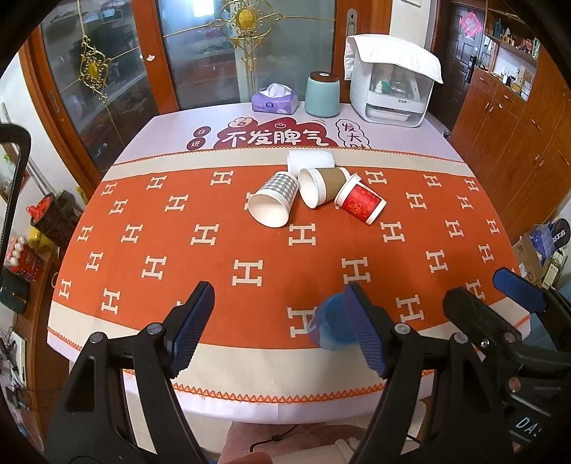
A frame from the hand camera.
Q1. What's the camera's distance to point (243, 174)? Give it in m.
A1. 0.487m

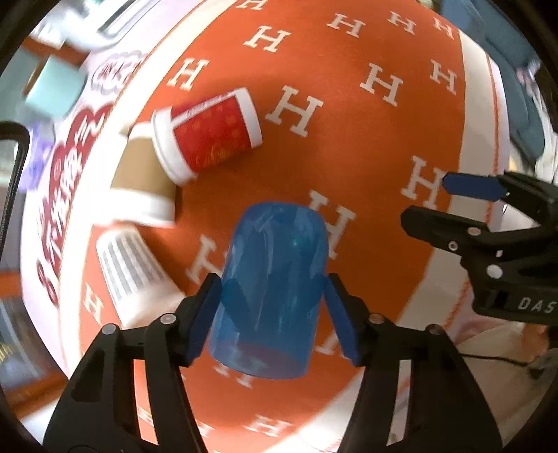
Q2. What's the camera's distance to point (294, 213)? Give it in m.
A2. 0.126m

